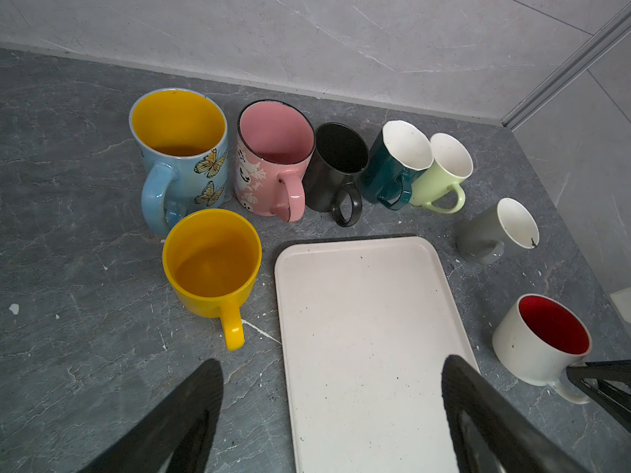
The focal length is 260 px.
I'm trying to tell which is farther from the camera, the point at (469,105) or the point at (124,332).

point at (469,105)

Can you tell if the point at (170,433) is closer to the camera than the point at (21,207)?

Yes.

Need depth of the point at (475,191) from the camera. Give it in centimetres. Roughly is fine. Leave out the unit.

55

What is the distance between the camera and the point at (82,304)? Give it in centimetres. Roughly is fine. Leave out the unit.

29

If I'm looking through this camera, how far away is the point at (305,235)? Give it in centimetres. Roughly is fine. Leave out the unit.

39

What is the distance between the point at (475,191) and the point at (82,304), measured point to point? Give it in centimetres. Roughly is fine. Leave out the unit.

65

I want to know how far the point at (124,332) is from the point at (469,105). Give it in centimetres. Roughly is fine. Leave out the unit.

82

